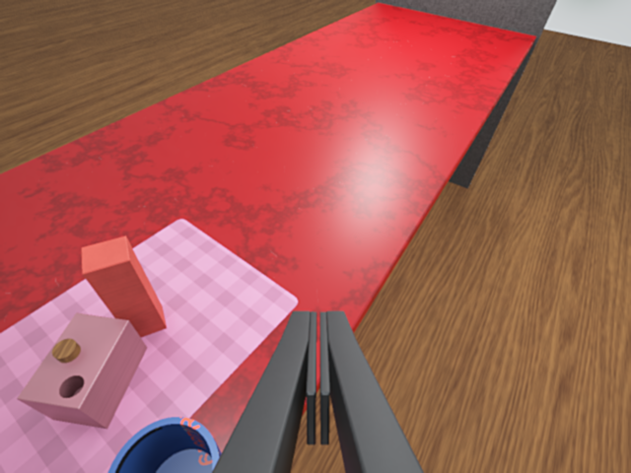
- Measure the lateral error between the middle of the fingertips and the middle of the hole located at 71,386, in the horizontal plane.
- 19.3cm
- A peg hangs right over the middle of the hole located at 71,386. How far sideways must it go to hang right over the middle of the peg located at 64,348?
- 3.1cm
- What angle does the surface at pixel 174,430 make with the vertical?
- 1°
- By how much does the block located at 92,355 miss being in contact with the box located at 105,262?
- 0.4cm
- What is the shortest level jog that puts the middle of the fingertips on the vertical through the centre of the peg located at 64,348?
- 21.5cm
